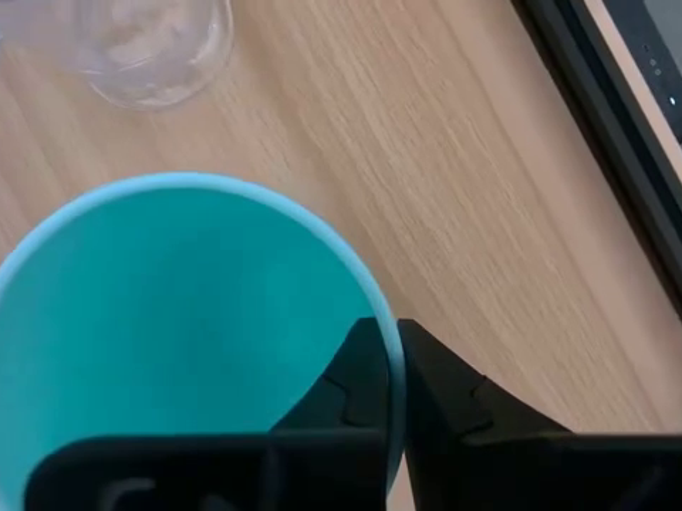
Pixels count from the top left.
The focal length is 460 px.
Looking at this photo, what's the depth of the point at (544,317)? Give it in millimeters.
227 mm
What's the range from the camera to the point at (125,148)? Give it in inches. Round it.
8 in
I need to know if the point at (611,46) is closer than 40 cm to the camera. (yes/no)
yes
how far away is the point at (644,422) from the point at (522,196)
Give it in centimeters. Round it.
13 cm
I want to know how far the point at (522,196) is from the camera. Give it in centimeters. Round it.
23 cm
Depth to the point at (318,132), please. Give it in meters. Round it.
0.21 m
